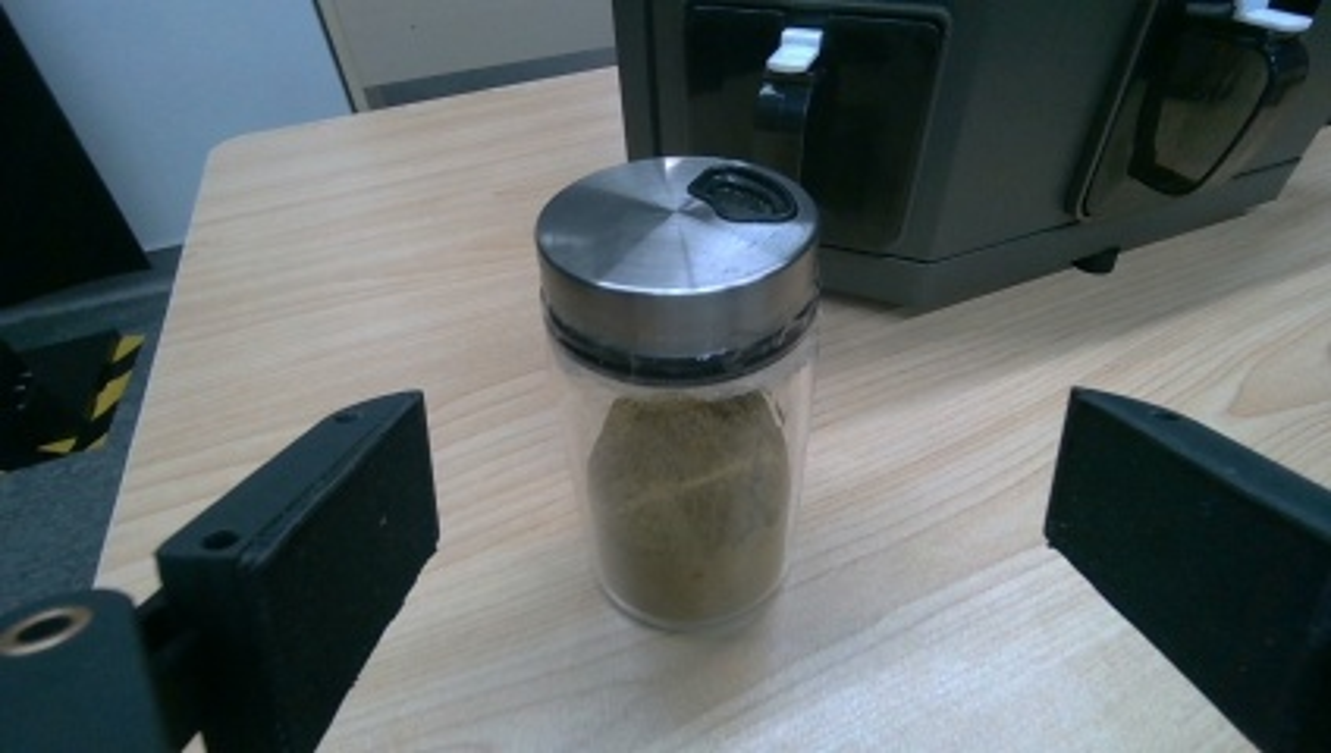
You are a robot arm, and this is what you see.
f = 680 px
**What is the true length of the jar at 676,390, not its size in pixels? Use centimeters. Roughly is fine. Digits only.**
10

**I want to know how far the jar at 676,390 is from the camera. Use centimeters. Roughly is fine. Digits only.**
11

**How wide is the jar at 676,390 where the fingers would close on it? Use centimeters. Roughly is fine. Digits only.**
4

